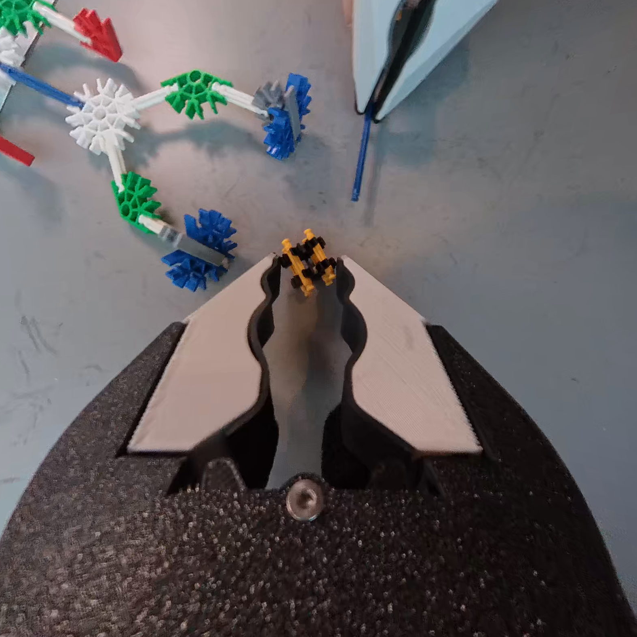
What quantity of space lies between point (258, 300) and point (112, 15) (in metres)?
0.220

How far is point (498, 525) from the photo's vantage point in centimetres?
5.6

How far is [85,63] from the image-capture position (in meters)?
0.176

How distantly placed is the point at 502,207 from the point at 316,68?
0.130 meters

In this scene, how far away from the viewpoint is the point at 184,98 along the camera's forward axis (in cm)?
15.8

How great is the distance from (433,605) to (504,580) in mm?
11

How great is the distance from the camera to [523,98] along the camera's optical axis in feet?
0.569

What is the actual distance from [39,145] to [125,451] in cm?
20.1

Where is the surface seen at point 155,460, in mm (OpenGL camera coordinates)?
(-31, -26, -63)

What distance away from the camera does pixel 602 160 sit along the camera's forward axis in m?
0.169

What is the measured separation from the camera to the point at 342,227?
6.55 inches

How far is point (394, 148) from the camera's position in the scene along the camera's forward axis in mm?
171

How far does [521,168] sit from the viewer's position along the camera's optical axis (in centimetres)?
16.9

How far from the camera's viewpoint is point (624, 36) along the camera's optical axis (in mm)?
177

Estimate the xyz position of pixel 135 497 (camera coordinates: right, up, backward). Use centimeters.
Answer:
(-3.1, -3.0, -5.8)

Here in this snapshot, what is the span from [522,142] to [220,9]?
0.193 metres

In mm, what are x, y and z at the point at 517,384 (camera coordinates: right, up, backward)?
(92, -29, -157)

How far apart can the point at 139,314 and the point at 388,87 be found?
16.5 cm
